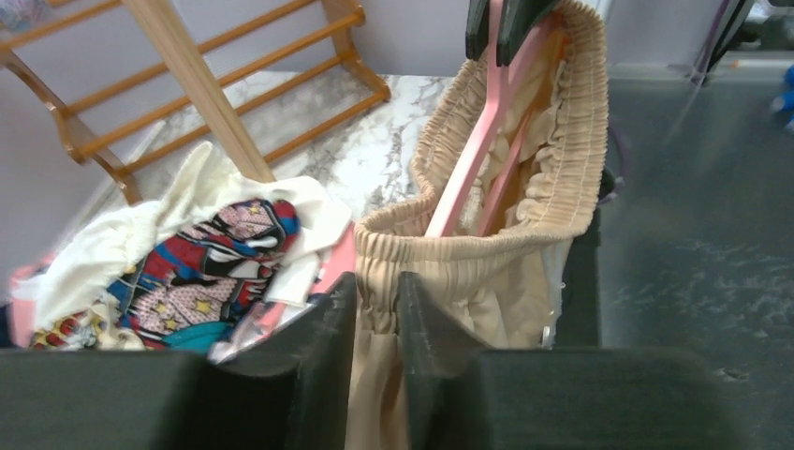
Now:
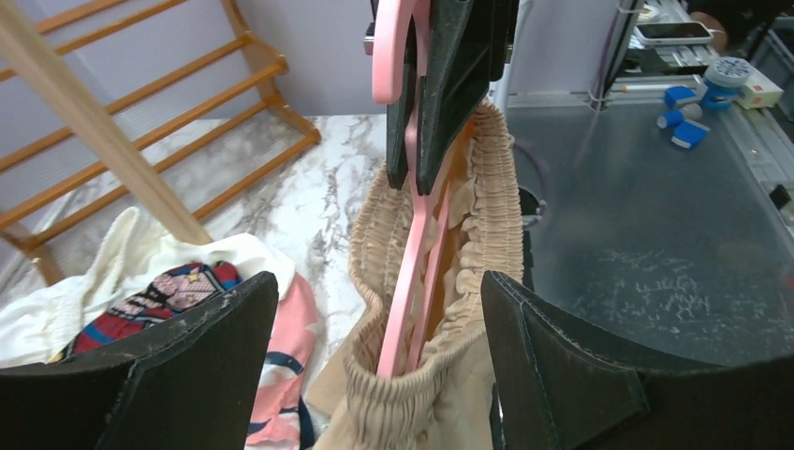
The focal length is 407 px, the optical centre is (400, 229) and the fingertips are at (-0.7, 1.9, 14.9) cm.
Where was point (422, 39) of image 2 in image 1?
out of view
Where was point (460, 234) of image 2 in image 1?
[531, 167]
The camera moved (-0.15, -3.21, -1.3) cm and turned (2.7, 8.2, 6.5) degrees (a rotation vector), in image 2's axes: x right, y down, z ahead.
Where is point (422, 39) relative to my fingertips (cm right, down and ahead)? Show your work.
Same point in image 1: out of view, so can't triangulate
Estimated depth ≈ 16.3 cm
Right of the camera = (x − centre x) × depth ÷ focal length = (422 − 400) × 16.3 ÷ 407 = 0.9 cm
Down from the camera = (y − centre y) × depth ÷ focal length = (39 − 229) × 16.3 ÷ 407 = -7.6 cm
Offset = (right, down, depth) − fingertips = (0.9, -7.6, 16.3) − (-0.7, 1.9, 14.9) = (1.6, -9.5, 1.4) cm
If I closed now, would that point be between the fingertips? no
